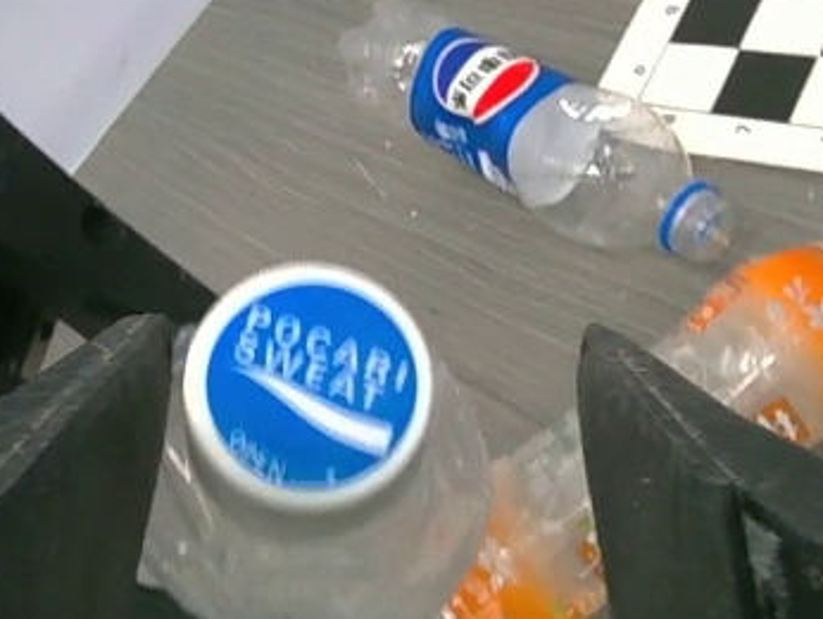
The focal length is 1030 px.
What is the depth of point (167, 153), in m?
0.665
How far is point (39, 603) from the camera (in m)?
0.097
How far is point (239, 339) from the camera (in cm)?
11.8
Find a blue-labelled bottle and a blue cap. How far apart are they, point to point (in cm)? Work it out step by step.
Blue-labelled bottle: pixel (317, 527), depth ~ 11.5 cm
Blue cap: pixel (310, 355), depth ~ 11.7 cm
Gap in the image plane ~ 1.9 cm
Depth gap = 11.7 - 11.5 = 0.2 cm
Straight-line distance = sqrt(gap in the image plane**2 + depth gap**2) = sqrt(1.9**2 + 0.2**2) = 1.9 cm
